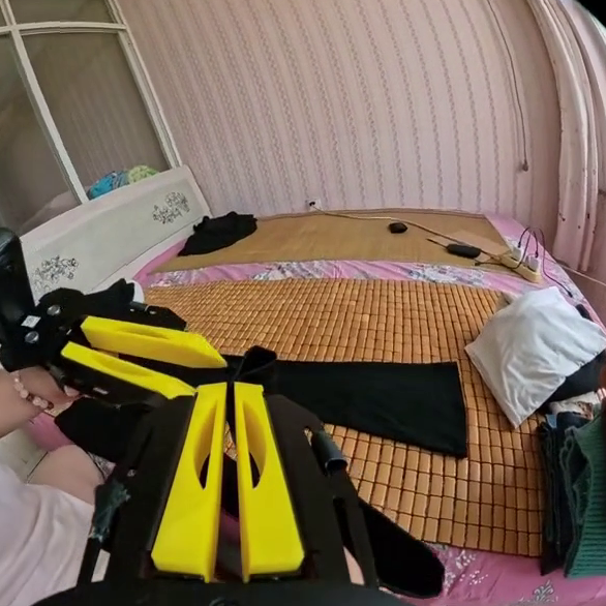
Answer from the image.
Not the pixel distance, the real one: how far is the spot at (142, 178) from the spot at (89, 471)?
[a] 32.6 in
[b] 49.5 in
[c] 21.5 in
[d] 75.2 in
[d]
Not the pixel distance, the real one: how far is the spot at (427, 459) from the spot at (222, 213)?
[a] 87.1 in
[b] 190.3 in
[a]
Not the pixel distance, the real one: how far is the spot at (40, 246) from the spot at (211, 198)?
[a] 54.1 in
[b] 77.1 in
[a]
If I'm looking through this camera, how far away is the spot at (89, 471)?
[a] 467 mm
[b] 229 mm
[a]
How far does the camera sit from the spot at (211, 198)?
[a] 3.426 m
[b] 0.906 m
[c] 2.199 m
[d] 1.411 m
[c]
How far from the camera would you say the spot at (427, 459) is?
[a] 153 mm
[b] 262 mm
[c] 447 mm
[c]
